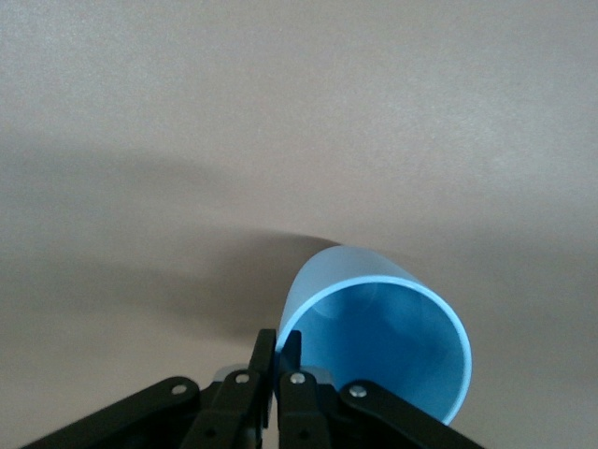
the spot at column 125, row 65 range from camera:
0.205 m.
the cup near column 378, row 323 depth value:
0.220 m.
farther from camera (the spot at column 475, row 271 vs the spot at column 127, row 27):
The spot at column 475, row 271.
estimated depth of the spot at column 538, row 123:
0.227 m.
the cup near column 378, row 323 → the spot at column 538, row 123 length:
0.161 m.
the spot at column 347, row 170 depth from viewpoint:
0.226 m.
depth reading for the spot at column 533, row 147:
0.230 m.
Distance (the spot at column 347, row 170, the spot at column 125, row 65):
0.142 m.
